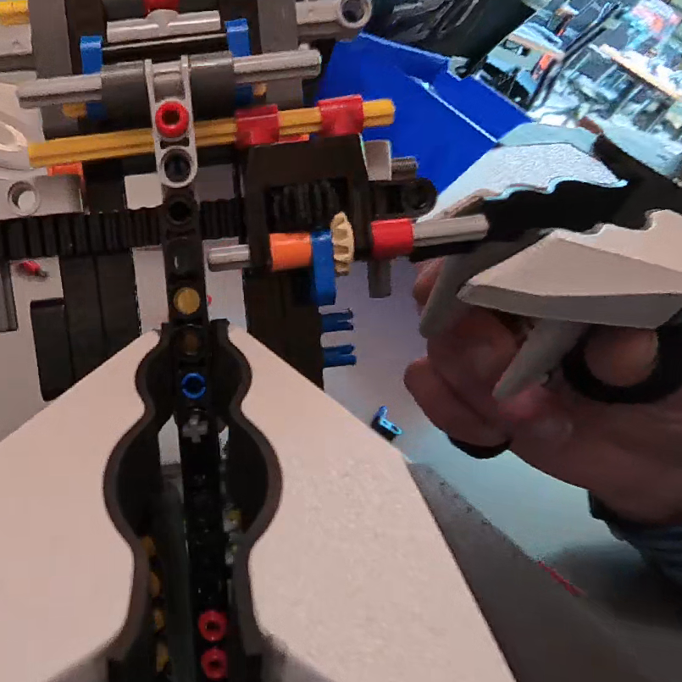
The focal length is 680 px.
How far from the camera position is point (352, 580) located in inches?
3.04

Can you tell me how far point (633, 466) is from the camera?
0.297m

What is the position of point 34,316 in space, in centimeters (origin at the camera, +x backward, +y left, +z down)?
(-13.5, 6.6, -0.5)

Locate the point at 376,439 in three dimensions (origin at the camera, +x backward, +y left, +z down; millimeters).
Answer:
(-102, -4, 15)

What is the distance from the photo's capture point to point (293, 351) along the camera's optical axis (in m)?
0.145

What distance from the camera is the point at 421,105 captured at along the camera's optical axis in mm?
590

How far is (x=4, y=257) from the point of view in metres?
0.130

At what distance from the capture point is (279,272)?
0.141 metres

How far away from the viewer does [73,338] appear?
0.135m

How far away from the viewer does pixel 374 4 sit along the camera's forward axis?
28.91 inches

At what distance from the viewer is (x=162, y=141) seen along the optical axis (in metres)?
0.125
